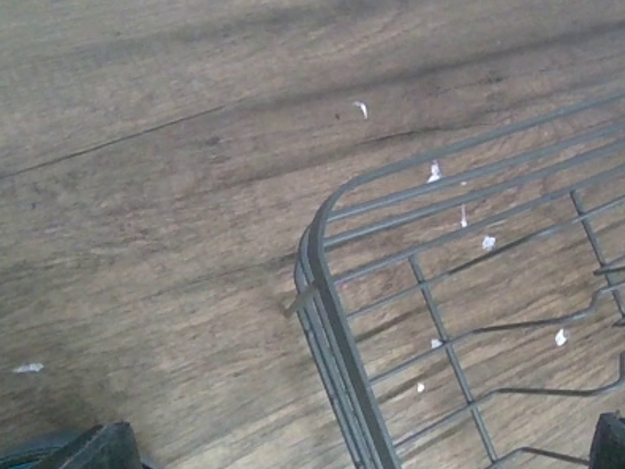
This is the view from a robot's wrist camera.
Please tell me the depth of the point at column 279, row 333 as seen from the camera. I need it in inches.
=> The depth is 11.3 inches.
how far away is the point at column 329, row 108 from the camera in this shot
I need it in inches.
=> Close to 12.5 inches.
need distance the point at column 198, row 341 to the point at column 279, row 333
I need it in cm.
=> That's roughly 3.6 centimeters.
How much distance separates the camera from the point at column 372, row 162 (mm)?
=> That's 318 millimeters.
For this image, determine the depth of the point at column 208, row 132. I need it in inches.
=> 11.6 inches or so.
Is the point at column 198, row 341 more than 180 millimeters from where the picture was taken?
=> Yep.
